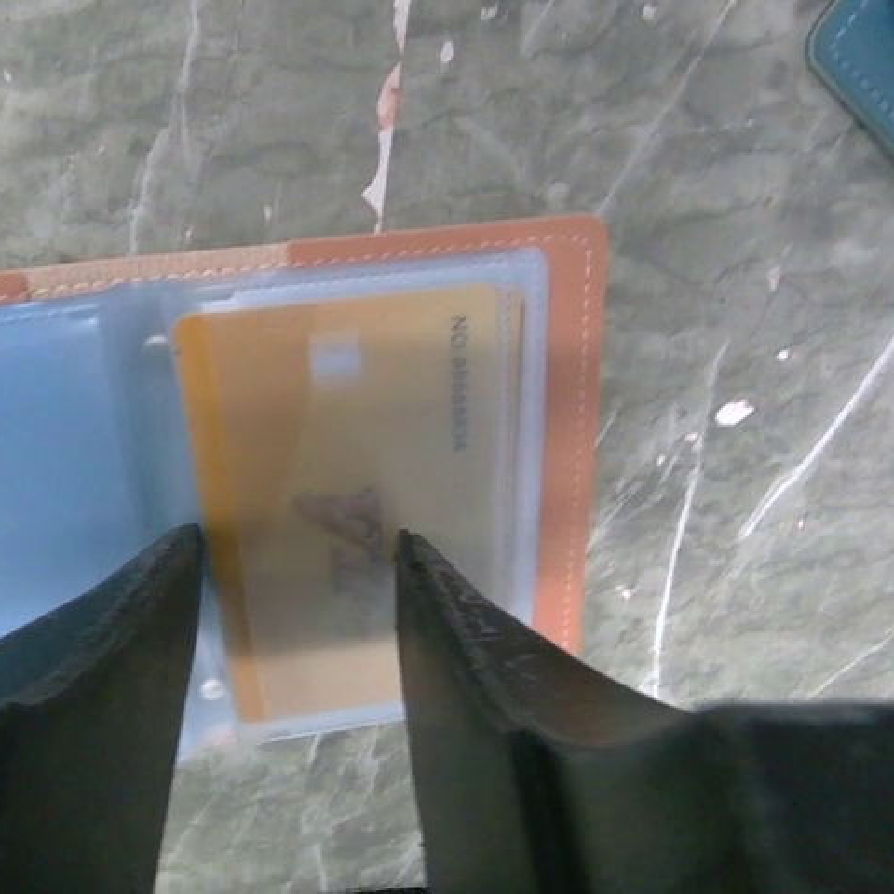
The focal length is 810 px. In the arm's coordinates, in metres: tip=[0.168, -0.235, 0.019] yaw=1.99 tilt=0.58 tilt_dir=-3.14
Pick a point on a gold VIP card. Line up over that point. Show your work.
Gold VIP card: pixel (351, 392)
Going straight down, the gripper lands at: (296, 546)
Gap right in the image ~ 0.009 m
Gap up in the image ~ 0.030 m
Image right, in the arm's axes = (cos(yaw), sin(yaw)) = (cos(1.99), sin(1.99)) = (-0.407, 0.913)
Image up, in the arm's axes = (-sin(yaw), cos(yaw)) = (-0.913, -0.407)
Move = gap right * image right + gap up * image up = 0.009 * (-0.407, 0.913) + 0.030 * (-0.913, -0.407) = (-0.031, -0.004) m
New position = tip + move = (0.168, -0.235) + (-0.031, -0.004) = (0.137, -0.239) m
Distance to move = sqrt((-0.031)**2 + (-0.004)**2) = 0.031 m
Lined up before moving (within 0.02 m)? 0.031 >= 0.02, so no
